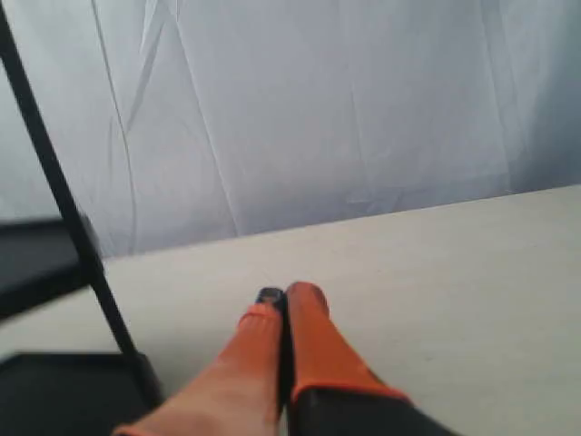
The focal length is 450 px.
The range offset of the surface at [200, 168] beyond the surface at [14, 333] is 139mm.
The image puts the surface at [346, 306] at a depth of 486mm.
The z-distance from the camera to the surface at [414, 235] is 597mm.
The real-world distance between the surface at [200, 168] and the surface at [280, 320] is approximately 674mm.
Comparing the surface at [428, 325] and the surface at [547, 251], the more distant object is the surface at [547, 251].
